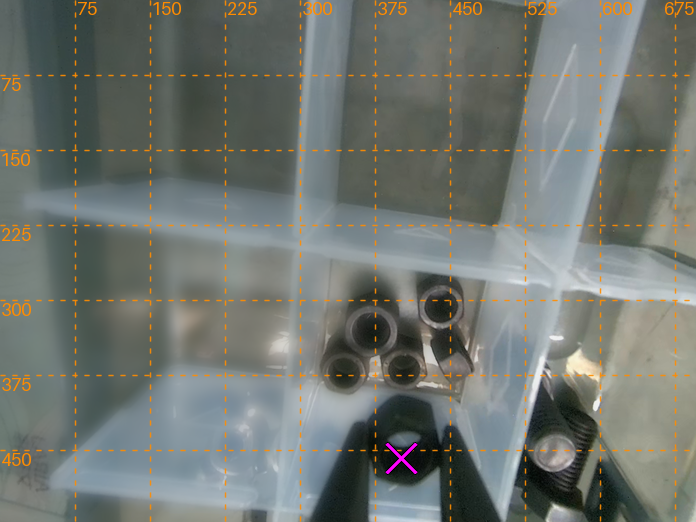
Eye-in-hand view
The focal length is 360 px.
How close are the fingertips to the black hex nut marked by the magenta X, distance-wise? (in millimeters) About 4 millimeters
